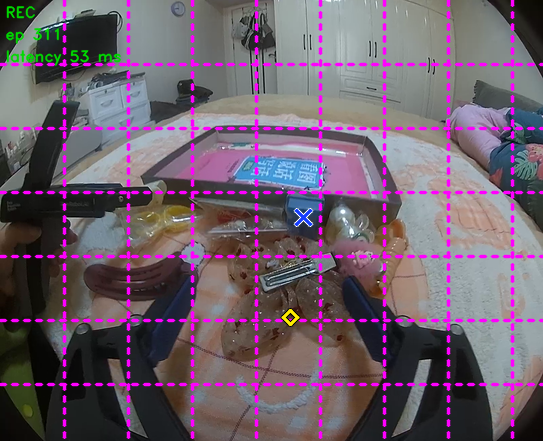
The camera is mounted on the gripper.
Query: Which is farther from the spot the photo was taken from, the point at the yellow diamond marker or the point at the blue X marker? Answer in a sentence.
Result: Comparing the point at the blue X marker and the point at the yellow diamond marker, the more distant object is the point at the blue X marker.
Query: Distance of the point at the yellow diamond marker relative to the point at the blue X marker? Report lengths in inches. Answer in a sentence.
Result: Going straight from the point at the blue X marker to the point at the yellow diamond marker covers 3.4 in.
